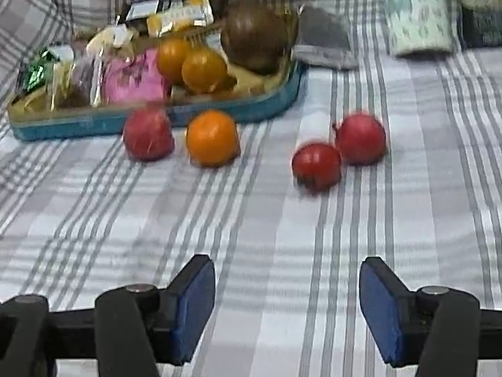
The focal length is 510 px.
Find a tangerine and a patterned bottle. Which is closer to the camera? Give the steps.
Tangerine: at (210, 133), depth ≈ 38.2 cm
Patterned bottle: at (416, 6), depth ≈ 47.0 cm
Comparison: 38.2 < 47.0
Answer: tangerine
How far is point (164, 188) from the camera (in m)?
0.378
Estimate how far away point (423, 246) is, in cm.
29.3
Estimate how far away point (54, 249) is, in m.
0.334
